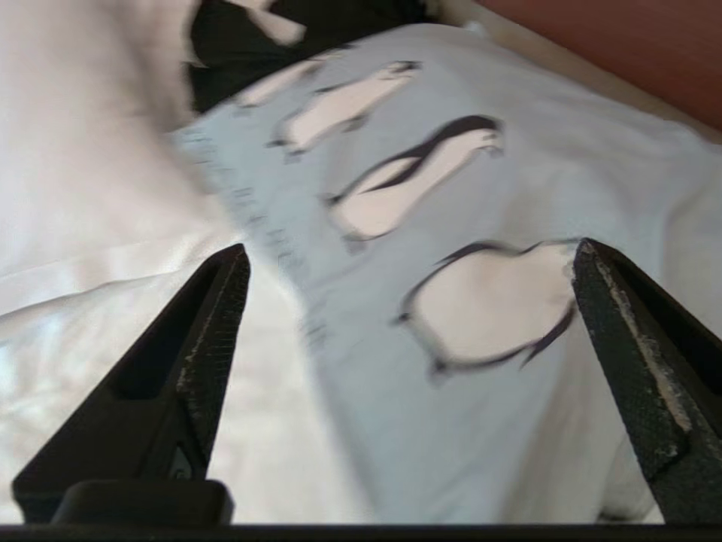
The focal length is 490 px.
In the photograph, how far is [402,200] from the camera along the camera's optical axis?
305 mm

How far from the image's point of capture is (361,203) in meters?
0.326

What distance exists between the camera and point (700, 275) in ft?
0.765

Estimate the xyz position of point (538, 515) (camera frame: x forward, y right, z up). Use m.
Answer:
(0.207, 0.077, -0.107)

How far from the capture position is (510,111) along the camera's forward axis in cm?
31.2

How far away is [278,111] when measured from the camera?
17.17 inches

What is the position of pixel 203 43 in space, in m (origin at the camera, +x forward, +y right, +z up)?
(0.939, -0.303, 0.438)

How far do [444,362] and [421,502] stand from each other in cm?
6.6

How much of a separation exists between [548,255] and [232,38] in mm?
850

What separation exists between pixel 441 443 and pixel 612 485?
7.9 cm

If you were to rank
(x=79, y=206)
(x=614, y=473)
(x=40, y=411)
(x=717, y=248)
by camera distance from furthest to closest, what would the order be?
(x=79, y=206) > (x=40, y=411) > (x=717, y=248) > (x=614, y=473)

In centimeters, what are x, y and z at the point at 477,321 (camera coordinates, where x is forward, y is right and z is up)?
(24.1, 5.9, -2.6)

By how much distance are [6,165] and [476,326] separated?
66.5 centimetres

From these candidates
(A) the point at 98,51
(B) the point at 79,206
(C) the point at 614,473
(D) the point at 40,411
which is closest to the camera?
(C) the point at 614,473

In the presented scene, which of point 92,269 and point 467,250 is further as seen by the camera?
point 92,269

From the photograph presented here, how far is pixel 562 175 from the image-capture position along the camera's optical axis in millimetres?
269

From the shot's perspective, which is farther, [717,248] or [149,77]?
[149,77]

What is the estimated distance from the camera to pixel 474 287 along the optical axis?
0.249 metres

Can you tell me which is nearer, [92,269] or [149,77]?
[92,269]

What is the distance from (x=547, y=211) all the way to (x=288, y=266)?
7.60 inches

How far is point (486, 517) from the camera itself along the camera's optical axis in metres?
0.205

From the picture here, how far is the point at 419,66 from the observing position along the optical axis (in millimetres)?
382

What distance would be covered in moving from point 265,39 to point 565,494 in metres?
0.876
